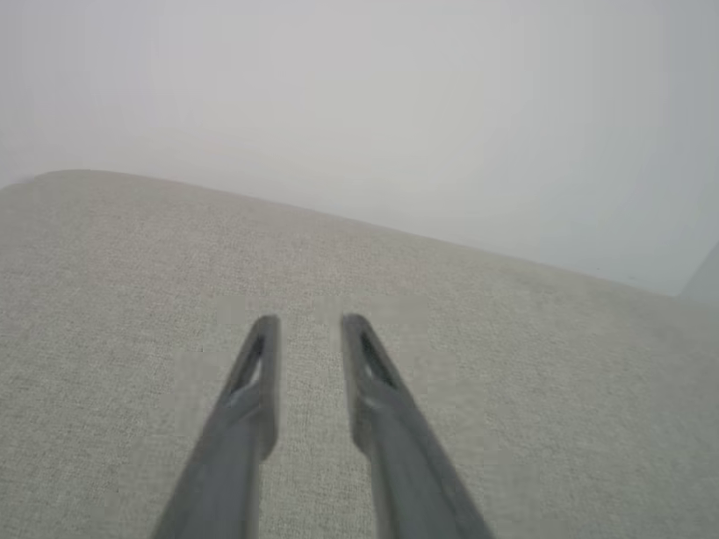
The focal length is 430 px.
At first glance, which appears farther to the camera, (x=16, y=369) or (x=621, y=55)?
(x=621, y=55)

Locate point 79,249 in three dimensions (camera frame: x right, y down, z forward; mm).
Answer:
(-231, -16, 336)

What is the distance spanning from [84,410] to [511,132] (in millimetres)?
651

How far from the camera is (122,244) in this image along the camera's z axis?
35.2cm

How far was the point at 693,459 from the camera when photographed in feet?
1.027

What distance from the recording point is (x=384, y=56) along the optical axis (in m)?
0.597

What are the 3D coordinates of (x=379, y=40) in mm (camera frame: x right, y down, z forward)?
(27, -308, 583)

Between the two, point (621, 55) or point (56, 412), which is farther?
point (621, 55)

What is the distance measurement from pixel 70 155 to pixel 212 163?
22.6 cm

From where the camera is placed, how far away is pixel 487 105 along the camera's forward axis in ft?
2.124

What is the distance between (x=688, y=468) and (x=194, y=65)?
0.679 metres

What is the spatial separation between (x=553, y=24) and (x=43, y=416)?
0.694 metres

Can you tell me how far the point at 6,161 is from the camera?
0.634 meters

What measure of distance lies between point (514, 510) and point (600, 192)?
631 millimetres

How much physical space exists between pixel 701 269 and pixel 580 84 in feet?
1.443

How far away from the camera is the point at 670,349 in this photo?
43.3cm

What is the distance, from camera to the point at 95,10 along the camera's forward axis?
1.776ft

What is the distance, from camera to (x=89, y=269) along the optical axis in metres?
0.315

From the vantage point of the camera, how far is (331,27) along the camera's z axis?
56.8 centimetres

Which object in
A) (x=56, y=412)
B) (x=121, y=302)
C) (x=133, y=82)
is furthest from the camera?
(x=133, y=82)

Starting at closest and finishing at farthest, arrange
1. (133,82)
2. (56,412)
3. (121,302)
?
1. (56,412)
2. (121,302)
3. (133,82)

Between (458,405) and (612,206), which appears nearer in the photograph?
(458,405)

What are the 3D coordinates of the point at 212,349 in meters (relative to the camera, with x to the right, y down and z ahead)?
(-0.095, 0.052, 0.273)
